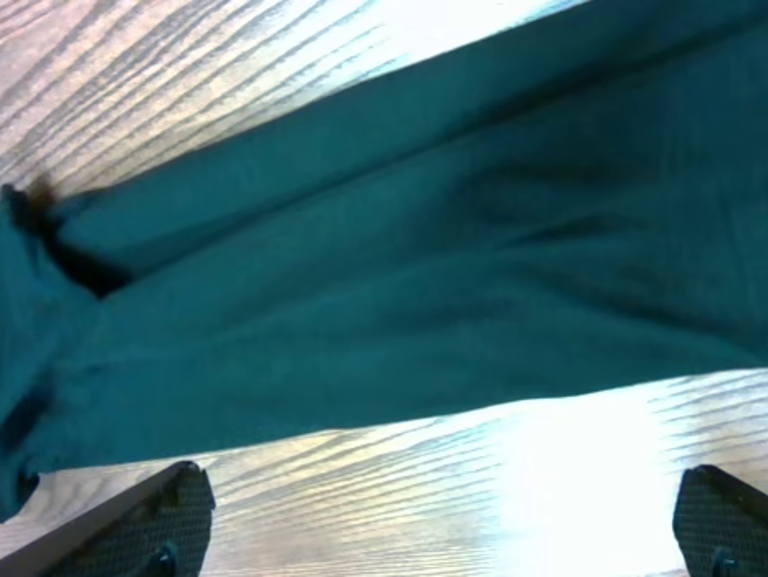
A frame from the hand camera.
Input: Still short of the garment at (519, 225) after the jaws advance 0.09 m straight ahead? True or false?
Output: True.
Input: Is the garment left or right of the robot hand?
Output: Relative to the gripper, the garment is on the right.
